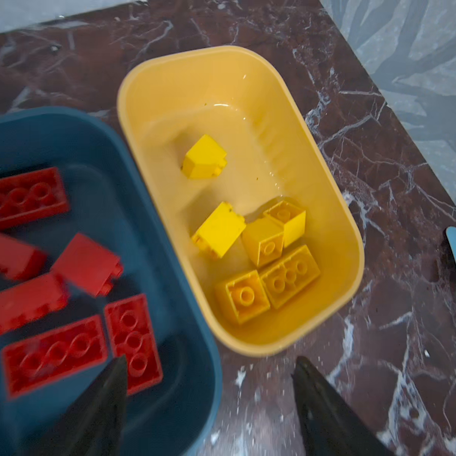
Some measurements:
the yellow brick located at (205,162) observed depth: 24.6 centimetres
estimated width of the yellow brick located at (205,162): 4.3 centimetres
